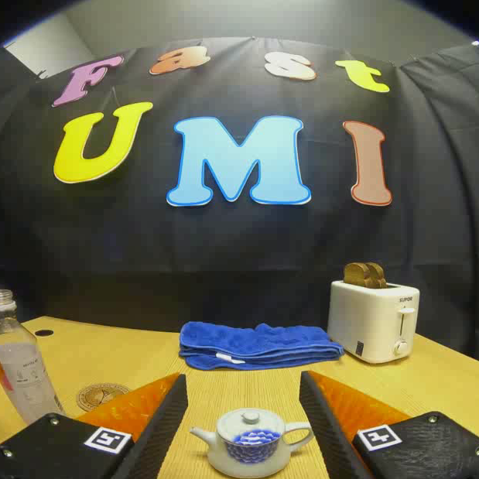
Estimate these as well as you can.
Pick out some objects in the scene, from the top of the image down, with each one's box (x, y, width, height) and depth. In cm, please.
- yellow letter U: [54, 101, 99, 82]; 57.2 cm
- blue letter M: [166, 116, 145, 90]; 61.9 cm
- brown letter I: [343, 121, 49, 85]; 64.7 cm
- white toaster: [327, 281, 92, 82]; 41.2 cm
- blue towel: [180, 322, 164, 48]; 47.7 cm
- round woven coaster: [77, 383, 52, 28]; 27.1 cm
- white blue teapot: [190, 408, 124, 71]; 14.0 cm

